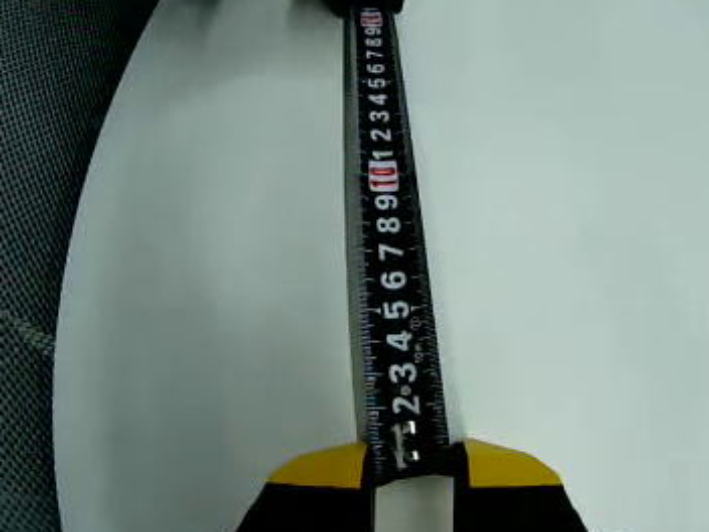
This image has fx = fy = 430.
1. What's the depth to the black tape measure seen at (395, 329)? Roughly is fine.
~12cm
